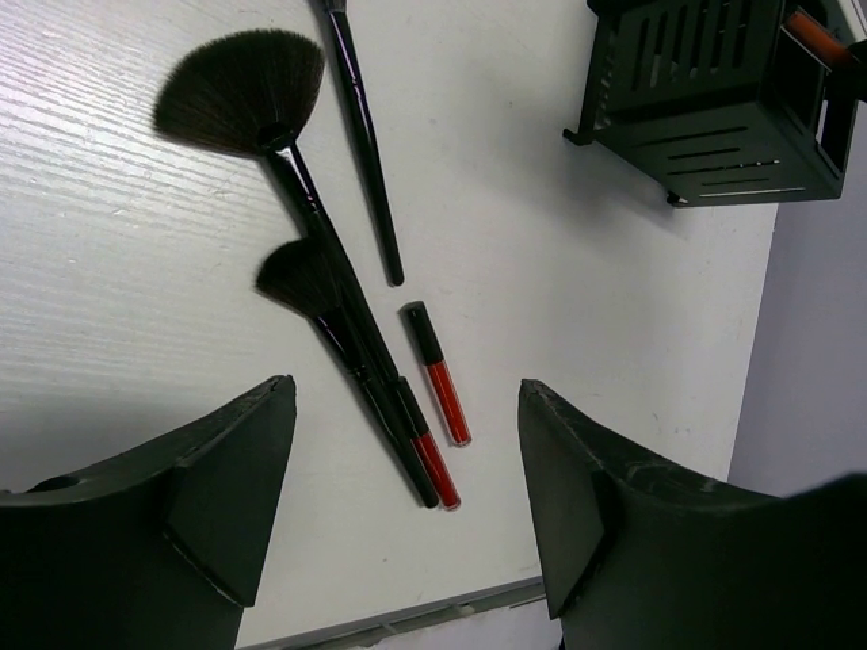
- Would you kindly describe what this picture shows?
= The picture shows several makeup brushes and two slim capped tubes lying on a tabletop, with a dark slotted container at the top right and two dark gripper fingers at the bottom.
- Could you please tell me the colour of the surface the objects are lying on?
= The surface is white.
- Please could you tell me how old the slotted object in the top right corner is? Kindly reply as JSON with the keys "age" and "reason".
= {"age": null, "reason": "I'm afraid the age of the slotted object can't be told from a photo."}
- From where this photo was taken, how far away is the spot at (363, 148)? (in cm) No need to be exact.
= 28
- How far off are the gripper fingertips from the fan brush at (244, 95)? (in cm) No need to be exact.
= 16
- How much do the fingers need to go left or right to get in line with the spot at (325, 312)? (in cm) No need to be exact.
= 5 left
